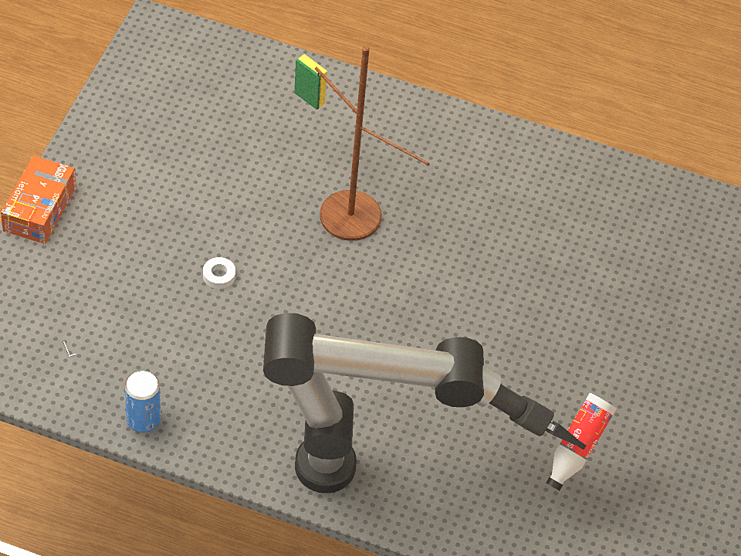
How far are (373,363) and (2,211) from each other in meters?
0.955

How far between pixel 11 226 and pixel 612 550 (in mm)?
1374

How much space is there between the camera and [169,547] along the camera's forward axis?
16.675 ft

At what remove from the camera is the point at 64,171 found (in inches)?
174.77

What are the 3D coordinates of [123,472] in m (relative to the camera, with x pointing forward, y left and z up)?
(5.196, 0.592, -0.466)

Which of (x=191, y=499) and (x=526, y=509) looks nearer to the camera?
(x=526, y=509)

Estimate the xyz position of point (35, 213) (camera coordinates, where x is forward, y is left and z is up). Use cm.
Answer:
(437.0, 67.6, 13.0)

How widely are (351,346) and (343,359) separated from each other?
30 millimetres

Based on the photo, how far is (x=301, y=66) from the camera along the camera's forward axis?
4.279m

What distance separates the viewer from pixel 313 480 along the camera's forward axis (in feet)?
13.363

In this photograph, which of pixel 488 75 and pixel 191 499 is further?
pixel 488 75

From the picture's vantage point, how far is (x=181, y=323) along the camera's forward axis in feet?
14.141

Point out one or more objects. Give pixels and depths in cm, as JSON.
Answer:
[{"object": "box", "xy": [38, 199], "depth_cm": 439.2}]

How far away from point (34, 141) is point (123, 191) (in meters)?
1.356

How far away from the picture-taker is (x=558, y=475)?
13.181 feet

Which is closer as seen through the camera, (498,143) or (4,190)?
(498,143)

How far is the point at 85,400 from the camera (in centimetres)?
418.8

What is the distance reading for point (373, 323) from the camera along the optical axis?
14.236 ft
